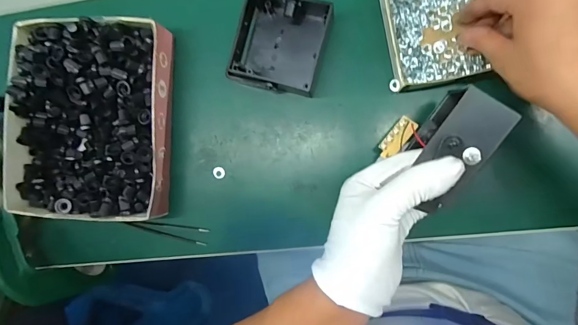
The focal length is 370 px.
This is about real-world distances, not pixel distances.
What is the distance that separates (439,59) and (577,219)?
20.2 cm

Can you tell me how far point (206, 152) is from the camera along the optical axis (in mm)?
398

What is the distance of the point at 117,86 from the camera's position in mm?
361

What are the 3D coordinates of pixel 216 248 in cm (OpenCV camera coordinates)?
(-7.8, 9.2, 39.7)

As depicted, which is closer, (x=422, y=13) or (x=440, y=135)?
(x=440, y=135)

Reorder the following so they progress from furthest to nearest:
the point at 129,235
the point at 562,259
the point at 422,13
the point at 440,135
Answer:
1. the point at 562,259
2. the point at 129,235
3. the point at 422,13
4. the point at 440,135

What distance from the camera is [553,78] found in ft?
0.88

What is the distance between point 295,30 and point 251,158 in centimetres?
14.1

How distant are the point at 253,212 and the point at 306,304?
12.7 centimetres

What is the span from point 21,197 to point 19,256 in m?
0.06

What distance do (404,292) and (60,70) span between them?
42.5 centimetres

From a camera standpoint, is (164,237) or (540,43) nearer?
(540,43)

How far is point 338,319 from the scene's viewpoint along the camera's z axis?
0.28 m

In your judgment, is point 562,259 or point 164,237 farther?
point 562,259

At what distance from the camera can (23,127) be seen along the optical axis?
39.2 centimetres

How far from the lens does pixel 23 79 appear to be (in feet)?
1.22

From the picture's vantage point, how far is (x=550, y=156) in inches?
14.18

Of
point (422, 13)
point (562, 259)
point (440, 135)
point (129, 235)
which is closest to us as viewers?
point (440, 135)

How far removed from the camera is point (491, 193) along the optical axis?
39.2 centimetres

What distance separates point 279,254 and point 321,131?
0.26 metres

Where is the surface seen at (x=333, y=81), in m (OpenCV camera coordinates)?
(0.045, -0.083, 0.382)

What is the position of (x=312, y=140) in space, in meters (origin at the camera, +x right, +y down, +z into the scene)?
(0.024, -0.023, 0.386)

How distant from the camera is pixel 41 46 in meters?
0.38
